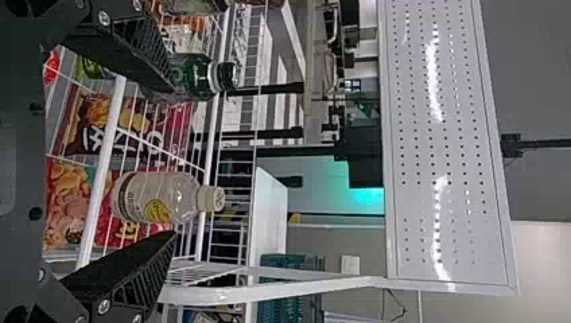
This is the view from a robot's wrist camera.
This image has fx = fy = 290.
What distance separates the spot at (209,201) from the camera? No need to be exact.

33 cm

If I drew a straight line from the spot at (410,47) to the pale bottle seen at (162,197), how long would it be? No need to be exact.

53 cm

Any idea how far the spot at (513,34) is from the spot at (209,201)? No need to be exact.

345 cm

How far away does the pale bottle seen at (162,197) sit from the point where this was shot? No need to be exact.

32 cm

